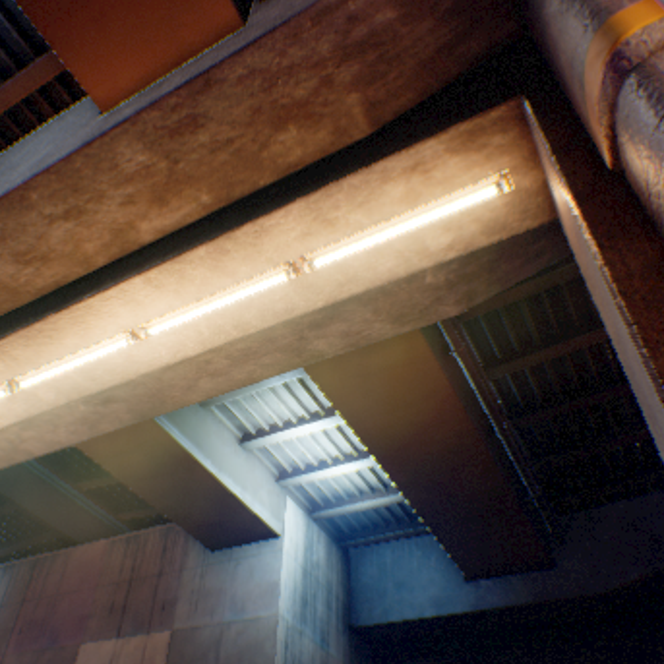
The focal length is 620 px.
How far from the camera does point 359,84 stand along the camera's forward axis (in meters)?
6.56

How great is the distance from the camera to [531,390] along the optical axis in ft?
44.8

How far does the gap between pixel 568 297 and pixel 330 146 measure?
6777 millimetres

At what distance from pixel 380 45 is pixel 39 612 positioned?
57.6 feet

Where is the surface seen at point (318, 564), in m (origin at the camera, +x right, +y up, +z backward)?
(-0.42, -6.07, -16.06)

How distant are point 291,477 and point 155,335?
813 centimetres

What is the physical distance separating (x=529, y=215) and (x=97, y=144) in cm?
485

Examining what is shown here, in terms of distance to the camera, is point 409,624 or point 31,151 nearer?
point 31,151

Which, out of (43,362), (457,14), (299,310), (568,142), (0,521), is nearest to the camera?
(568,142)

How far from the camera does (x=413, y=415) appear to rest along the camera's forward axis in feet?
38.0

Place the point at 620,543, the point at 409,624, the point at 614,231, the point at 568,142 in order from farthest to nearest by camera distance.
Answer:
the point at 409,624, the point at 620,543, the point at 568,142, the point at 614,231

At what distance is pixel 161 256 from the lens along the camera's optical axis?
745cm

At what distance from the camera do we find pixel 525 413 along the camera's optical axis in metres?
13.7

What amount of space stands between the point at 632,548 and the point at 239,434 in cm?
940

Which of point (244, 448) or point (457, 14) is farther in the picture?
point (244, 448)

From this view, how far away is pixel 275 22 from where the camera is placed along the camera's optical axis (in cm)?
628

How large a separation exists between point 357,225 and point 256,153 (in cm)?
141

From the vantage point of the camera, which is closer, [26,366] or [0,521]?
[26,366]

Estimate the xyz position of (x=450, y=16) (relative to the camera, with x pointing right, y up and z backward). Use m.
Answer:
(1.13, 3.12, -6.40)

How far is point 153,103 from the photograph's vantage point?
660cm

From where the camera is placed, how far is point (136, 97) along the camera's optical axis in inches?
283

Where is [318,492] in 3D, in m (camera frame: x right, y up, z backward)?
(-0.43, -4.29, -16.46)

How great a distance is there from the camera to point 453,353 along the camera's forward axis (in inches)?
439
